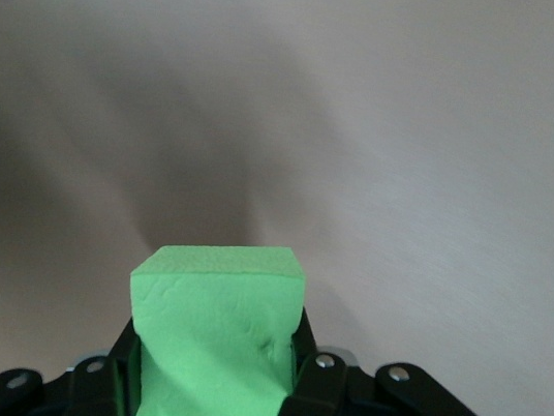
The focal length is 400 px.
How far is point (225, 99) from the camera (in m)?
0.251
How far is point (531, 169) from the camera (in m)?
0.229
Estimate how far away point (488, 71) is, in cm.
22.7
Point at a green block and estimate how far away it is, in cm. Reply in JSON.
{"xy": [218, 309], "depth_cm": 13.1}
